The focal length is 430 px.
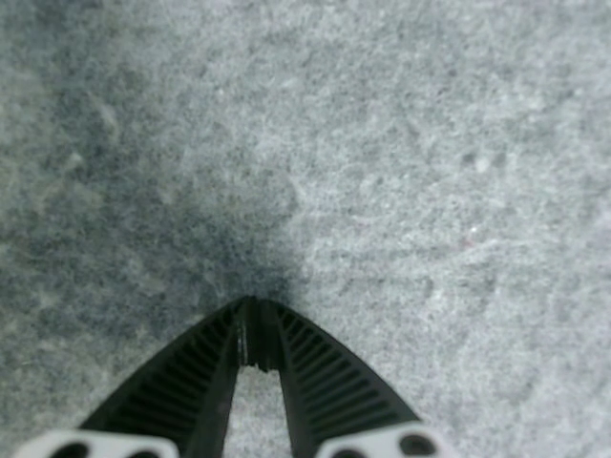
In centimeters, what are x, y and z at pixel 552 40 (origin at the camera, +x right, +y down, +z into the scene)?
(6.5, -5.1, 11.7)

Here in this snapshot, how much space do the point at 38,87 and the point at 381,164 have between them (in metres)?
0.10

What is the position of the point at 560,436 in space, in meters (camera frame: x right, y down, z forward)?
(0.072, 0.060, 0.125)

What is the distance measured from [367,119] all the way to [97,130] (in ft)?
0.25

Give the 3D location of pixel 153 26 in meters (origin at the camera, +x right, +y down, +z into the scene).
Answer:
(-0.044, -0.056, 0.119)

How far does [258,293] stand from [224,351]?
1.16 inches

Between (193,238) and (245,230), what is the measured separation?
16 mm

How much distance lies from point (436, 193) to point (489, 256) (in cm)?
2.3

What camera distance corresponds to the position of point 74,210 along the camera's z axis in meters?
0.13

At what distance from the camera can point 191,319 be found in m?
0.13

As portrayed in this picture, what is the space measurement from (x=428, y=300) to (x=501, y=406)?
38 millimetres

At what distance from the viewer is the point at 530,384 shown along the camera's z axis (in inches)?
4.91

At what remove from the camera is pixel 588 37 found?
116 millimetres

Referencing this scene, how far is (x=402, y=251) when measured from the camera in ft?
0.41

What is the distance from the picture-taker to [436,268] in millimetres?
125

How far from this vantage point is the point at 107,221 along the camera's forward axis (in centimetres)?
12.8

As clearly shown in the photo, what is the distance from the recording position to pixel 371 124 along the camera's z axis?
0.401 feet

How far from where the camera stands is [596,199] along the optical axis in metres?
0.12
